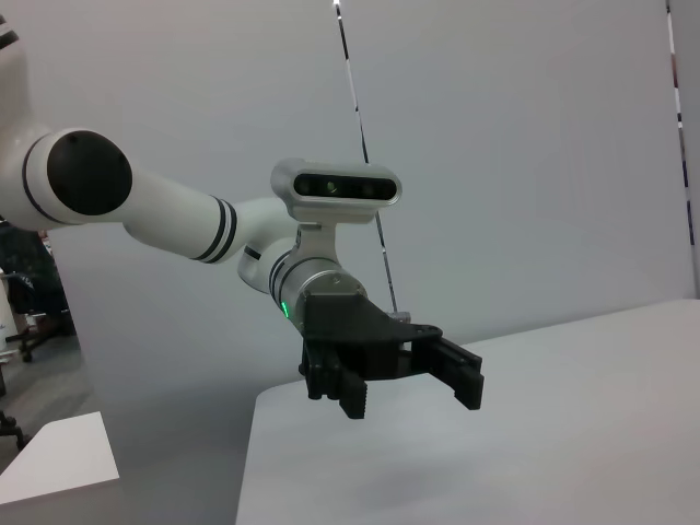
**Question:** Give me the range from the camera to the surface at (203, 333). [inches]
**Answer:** 34.6

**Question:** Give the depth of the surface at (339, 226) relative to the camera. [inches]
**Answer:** 34.5

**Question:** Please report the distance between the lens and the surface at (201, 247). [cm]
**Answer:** 55.0

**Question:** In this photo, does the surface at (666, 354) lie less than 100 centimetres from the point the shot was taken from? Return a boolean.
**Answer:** true

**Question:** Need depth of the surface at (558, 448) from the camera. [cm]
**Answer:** 58.7

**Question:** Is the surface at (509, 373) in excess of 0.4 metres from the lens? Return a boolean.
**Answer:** true

